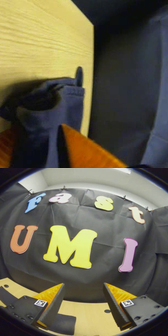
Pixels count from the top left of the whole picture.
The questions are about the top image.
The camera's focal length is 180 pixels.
- what depth is the surface at 141,134 at
- 44.8 cm
- Find the distance between the surface at 100,88 and the surface at 150,15.
- 25.8 cm
- From where this photo was taken, how far away is the surface at 114,128?
- 46.8 cm
- Distance of the surface at 150,15 from the lens?
- 40.0 cm
- Can you tell how far the surface at 139,151 is from the camera?
- 45.5 cm
- How far is the surface at 100,88 from where the picture was taken?
- 46.8 cm
- Please verify whether the lens is less than 31 cm from the surface at 114,102.
- no
- The surface at 114,102 to the surface at 98,86, how far?
- 6.5 cm
